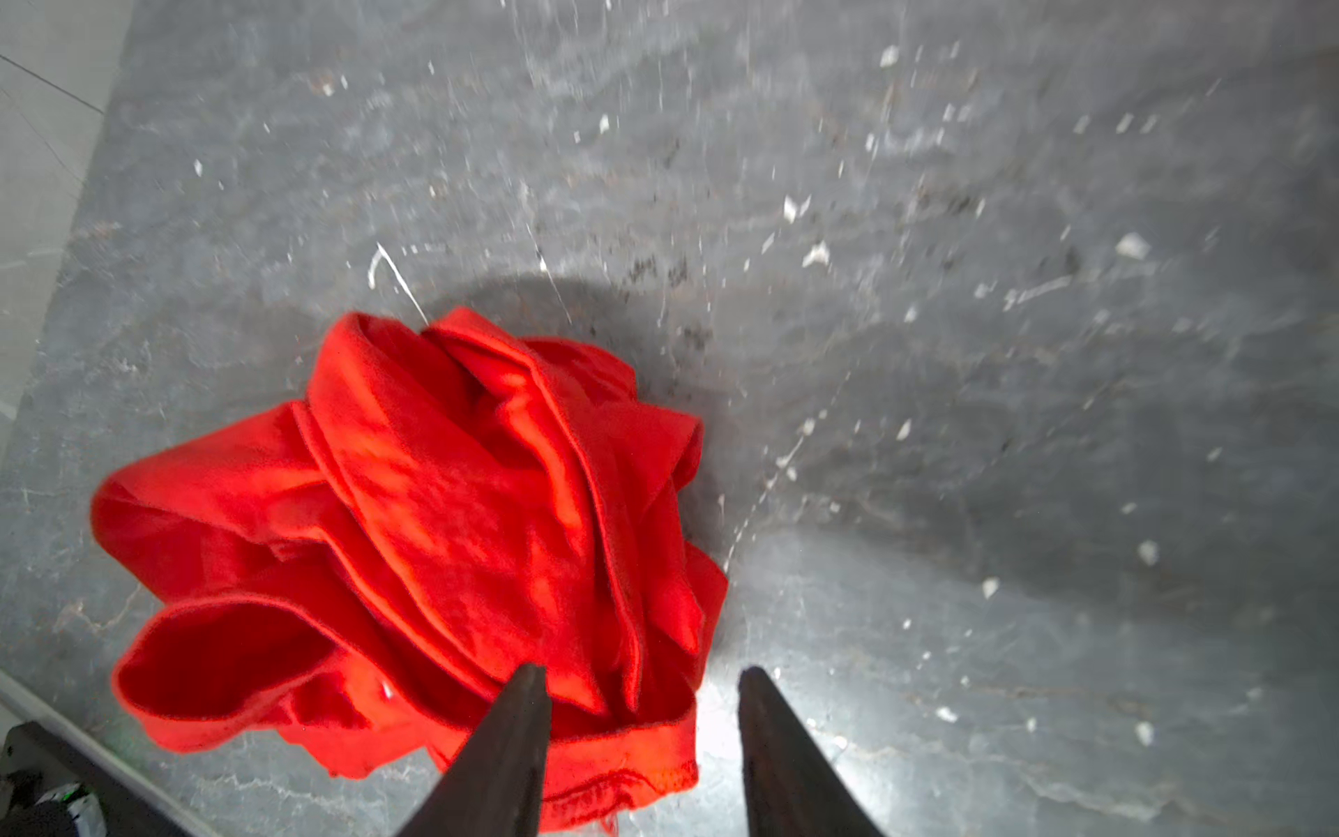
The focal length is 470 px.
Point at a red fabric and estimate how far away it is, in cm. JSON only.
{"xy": [425, 530], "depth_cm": 14.0}
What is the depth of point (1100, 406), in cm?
17.1
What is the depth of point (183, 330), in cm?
33.6
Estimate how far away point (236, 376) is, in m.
0.31
